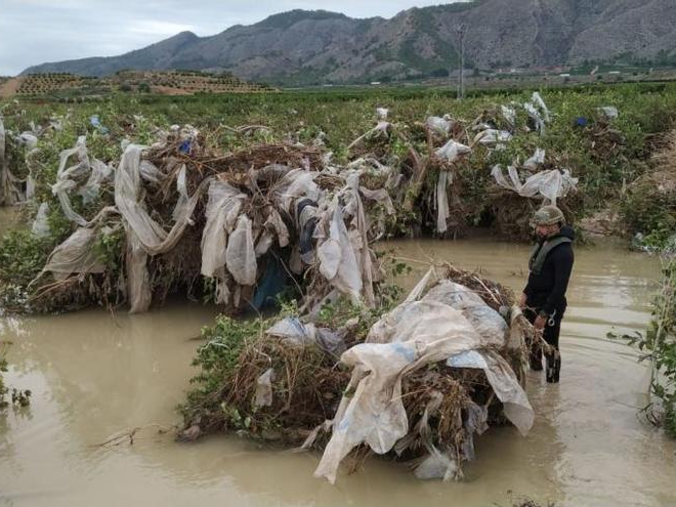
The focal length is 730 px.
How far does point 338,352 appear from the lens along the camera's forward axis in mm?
4360

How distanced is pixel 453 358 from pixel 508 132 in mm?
7649

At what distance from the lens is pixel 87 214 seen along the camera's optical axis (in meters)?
6.93

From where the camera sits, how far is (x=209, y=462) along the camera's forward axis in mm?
4061

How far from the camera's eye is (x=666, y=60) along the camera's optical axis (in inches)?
2776

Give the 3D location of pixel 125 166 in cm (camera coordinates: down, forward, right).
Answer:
(-77, 642, -189)

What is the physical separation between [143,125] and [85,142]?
112cm

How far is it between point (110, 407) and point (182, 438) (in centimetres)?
84

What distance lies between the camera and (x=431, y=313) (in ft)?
13.5

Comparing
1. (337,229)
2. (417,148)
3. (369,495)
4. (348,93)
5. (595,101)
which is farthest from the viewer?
(348,93)

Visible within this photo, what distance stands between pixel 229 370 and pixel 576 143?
7870 millimetres

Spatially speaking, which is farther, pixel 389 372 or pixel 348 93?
pixel 348 93

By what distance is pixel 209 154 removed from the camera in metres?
6.53

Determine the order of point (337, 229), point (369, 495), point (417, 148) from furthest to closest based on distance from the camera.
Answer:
point (417, 148) → point (337, 229) → point (369, 495)

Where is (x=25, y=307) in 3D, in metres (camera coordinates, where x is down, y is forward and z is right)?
(0.51, 6.79, -2.95)

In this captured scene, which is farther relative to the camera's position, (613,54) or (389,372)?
(613,54)

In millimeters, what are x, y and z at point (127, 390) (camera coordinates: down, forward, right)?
(973, 5128, -1493)

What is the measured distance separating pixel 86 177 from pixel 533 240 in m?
5.56

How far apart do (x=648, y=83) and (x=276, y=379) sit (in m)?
34.2

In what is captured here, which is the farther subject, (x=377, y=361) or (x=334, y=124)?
(x=334, y=124)

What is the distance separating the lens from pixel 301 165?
6604 mm

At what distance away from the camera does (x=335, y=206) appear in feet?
18.2

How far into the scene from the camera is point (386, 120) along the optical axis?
10.5 metres
